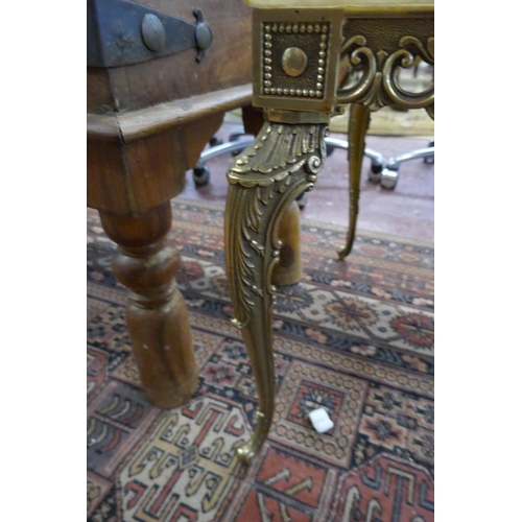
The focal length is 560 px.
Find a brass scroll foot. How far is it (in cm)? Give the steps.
Location: (262, 246)
Endpoints: (240, 459), (278, 124)
Size in the image = √((278 − 240)² + (459 − 124)²) = 337 px
Physical size ≈ 34.0 cm
Distance = focal length × physical size ÷ size in the image = 560 × 34.0 ÷ 337 = 56.5 cm
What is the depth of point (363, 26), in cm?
50.8
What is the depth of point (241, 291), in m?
0.592
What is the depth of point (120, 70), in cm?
50.1
